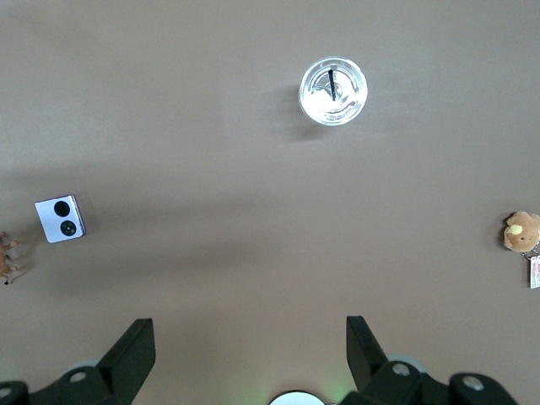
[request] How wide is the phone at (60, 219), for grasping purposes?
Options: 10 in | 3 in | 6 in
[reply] 3 in
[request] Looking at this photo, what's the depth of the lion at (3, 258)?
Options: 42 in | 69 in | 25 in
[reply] 25 in
